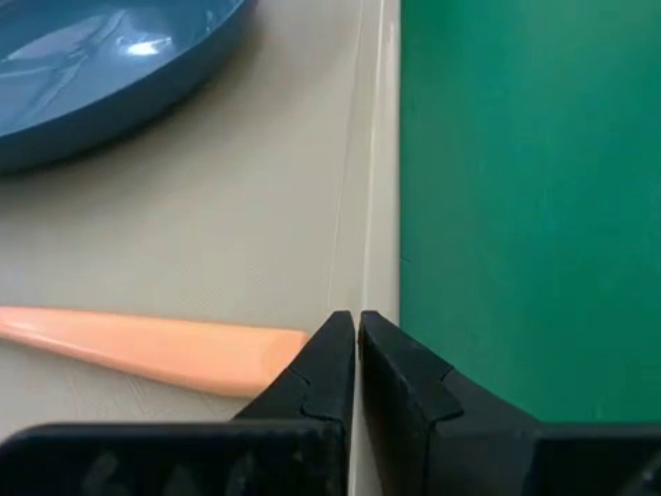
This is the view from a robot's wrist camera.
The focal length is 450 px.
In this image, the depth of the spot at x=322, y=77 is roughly 23 centimetres.
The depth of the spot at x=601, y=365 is 14 centimetres.
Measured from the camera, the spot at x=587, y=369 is 14 centimetres away.
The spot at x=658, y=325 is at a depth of 14 centimetres.
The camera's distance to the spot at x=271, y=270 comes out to 17 centimetres.
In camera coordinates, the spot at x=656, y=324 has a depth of 14 centimetres.
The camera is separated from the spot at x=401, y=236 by 17 centimetres.
